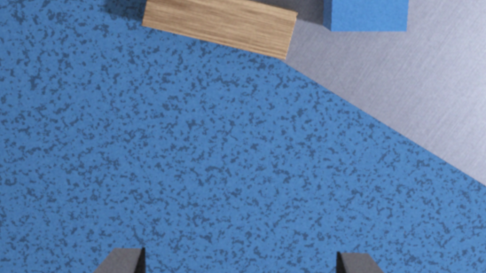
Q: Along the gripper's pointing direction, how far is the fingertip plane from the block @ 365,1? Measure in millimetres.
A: 267 mm
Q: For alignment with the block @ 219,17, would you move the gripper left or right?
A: left
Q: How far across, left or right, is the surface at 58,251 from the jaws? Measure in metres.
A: 0.145 m left
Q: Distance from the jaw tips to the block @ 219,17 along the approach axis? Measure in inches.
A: 10.8 in
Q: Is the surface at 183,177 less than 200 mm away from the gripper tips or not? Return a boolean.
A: false
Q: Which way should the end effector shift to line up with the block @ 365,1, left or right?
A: right
